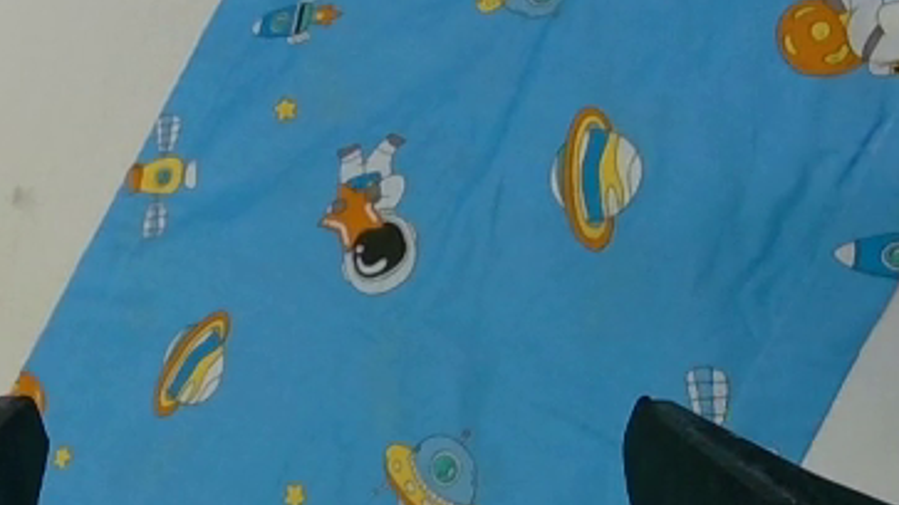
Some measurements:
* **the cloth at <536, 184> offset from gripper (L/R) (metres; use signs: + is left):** -0.088
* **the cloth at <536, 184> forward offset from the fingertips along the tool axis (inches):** 8.9
